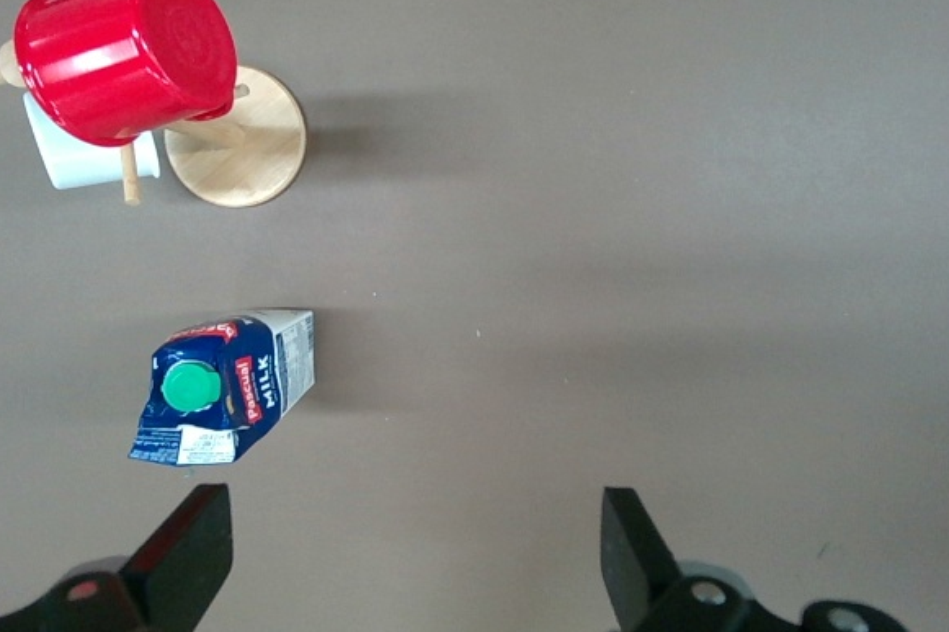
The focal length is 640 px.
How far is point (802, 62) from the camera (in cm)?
56.5
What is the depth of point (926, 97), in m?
0.57
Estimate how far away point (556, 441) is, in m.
0.61
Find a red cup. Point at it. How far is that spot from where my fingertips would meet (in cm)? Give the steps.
Where the fingertips would meet: at (416, 525), depth ≈ 16.4 cm
Red cup: at (129, 54), depth ≈ 27.2 cm
Forward = object depth - fingertip depth = 27.2 - 16.4 = 10.8 cm
Right of the fingertips ≈ -13.1 cm
Down from the fingertips ≈ -16.2 cm
Total distance = √(forward² + right² + down²) = √(10.8² + (-13.1)² + (-16.2)²) = 23.5 cm
